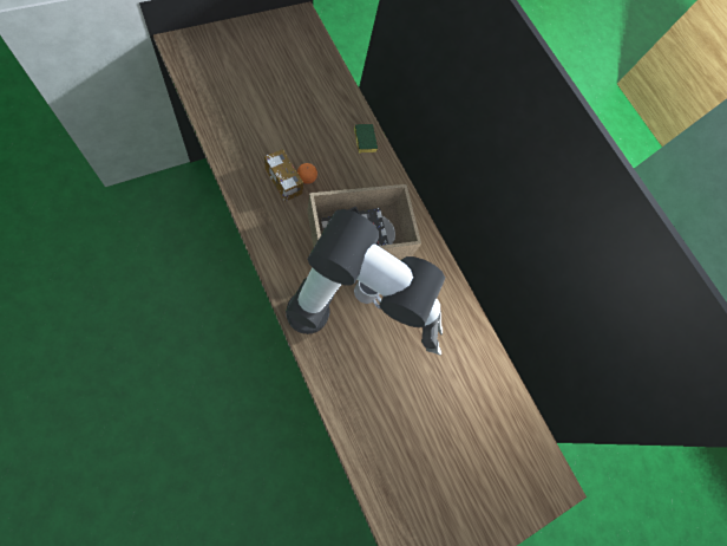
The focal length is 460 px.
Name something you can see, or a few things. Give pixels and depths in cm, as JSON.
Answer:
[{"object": "box", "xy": [283, 175], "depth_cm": 141.1}, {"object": "sponge", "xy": [365, 138], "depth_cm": 156.3}]

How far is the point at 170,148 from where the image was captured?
2157 mm

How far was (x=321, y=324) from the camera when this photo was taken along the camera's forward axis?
1319 millimetres

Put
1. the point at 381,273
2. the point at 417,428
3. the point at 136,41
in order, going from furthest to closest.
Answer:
the point at 136,41
the point at 417,428
the point at 381,273

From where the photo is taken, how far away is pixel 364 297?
4.426ft

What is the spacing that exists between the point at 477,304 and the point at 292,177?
0.699 m

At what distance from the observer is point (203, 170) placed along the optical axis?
2.316 m

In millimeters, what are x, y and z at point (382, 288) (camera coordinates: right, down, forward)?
(36, 29, 847)

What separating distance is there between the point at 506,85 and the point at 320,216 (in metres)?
0.720

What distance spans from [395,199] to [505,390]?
678mm

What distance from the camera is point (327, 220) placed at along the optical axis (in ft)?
4.658

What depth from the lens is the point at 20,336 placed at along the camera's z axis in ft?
6.328

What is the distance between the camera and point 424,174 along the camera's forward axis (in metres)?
2.141

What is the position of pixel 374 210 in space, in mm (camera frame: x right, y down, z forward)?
(35, -192, 1434)

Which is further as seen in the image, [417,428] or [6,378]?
[6,378]

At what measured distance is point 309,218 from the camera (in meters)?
1.427

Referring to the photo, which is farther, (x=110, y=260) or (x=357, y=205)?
(x=110, y=260)

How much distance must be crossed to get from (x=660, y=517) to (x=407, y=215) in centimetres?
194.0
